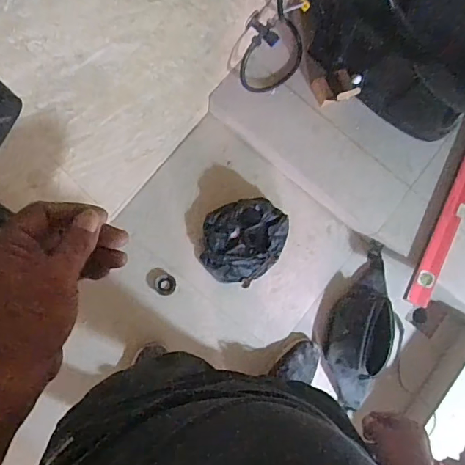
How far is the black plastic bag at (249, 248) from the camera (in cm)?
138.5
